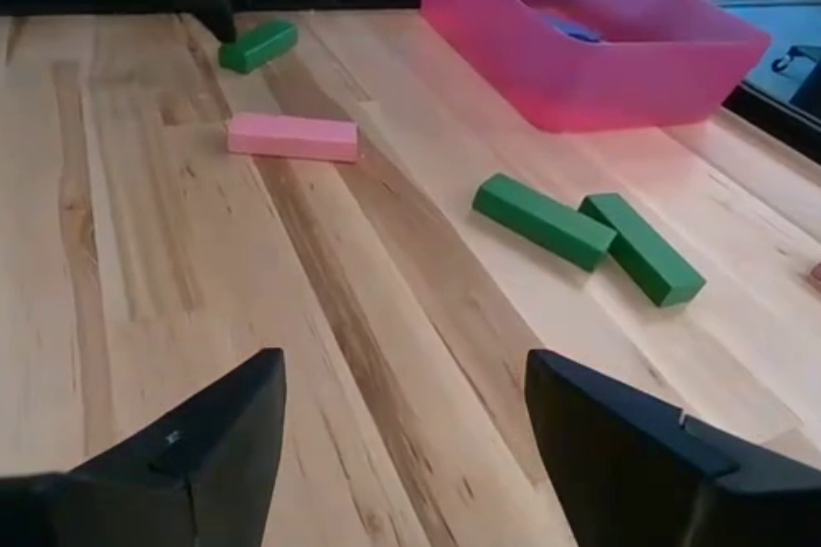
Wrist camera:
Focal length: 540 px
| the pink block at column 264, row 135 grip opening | 0.024 meters. |
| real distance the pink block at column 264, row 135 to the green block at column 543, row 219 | 0.162 meters. |
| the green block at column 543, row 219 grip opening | 0.025 meters. |
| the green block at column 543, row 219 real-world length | 0.074 meters. |
